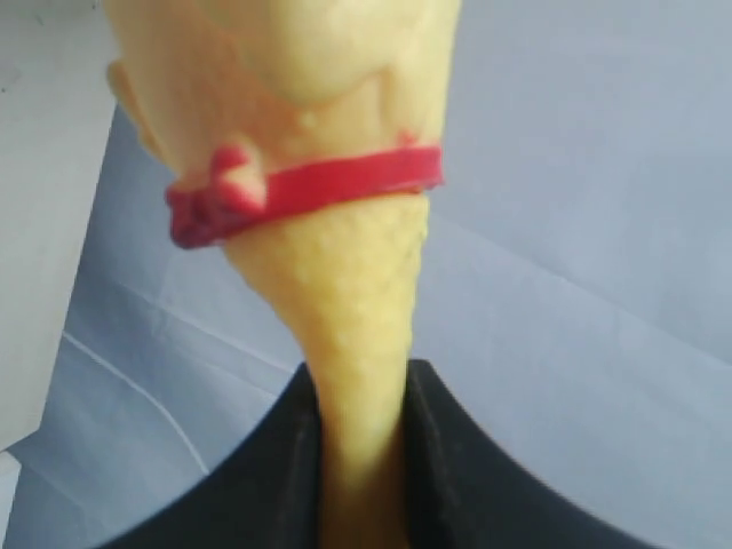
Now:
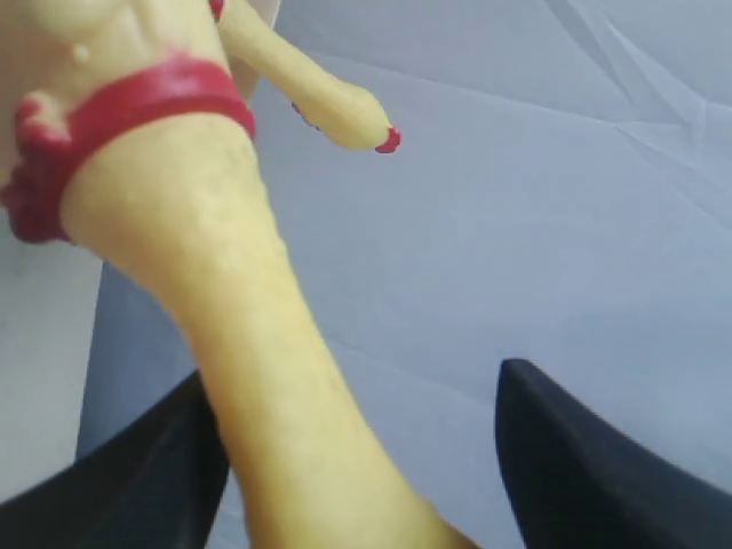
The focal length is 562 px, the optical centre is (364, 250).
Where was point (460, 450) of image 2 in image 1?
[488, 305]
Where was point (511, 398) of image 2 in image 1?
on the gripper
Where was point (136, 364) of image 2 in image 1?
[157, 189]
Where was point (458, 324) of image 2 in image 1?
[508, 170]
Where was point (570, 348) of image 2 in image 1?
[630, 205]
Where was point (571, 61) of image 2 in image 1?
out of view
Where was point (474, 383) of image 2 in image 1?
[515, 236]
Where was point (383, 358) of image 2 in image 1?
hidden
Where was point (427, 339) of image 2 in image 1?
[471, 184]
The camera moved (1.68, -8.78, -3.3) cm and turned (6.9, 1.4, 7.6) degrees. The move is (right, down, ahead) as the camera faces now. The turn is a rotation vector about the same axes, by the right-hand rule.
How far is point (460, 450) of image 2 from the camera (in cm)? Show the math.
In image 1: (488, 305)
Lens distortion: small
Without the rotation = (488, 305) rotated by (-6.9, -1.4, -7.6) degrees = (486, 357)
Disparity in y = 357 - 450 = -93 px
Pixels from centre = 357 - 250 = 107 px
Depth = (focal length * move down - pixels from centre * move ahead) / disparity = (562 * (-8.78) - 107 * (-3.3)) / (-93) = (-4934.36 - (-353.1)) / (-93) = -4581.26 / (-93) = 49.3 cm
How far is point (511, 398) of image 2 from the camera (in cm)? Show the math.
In image 1: it moves with the camera, so can't triangulate
Depth ~ 10.7 cm
